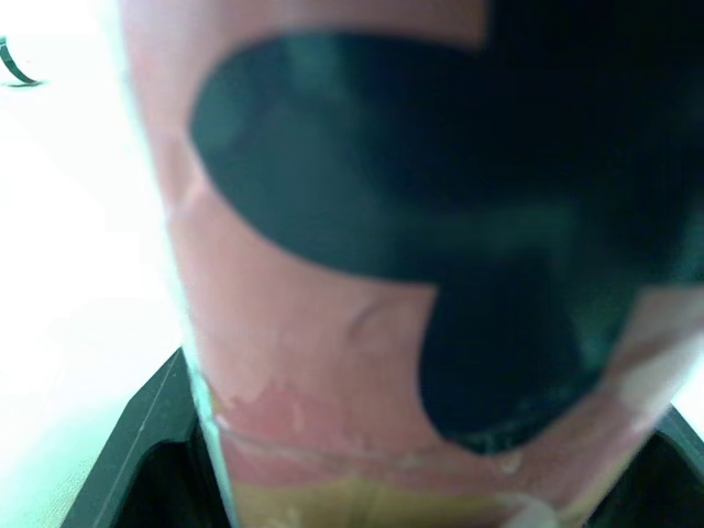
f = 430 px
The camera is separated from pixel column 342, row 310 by 5.0 centimeters.
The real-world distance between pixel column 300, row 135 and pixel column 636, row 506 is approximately 7.4 centimeters.
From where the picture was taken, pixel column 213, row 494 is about 6.7 centimeters away.
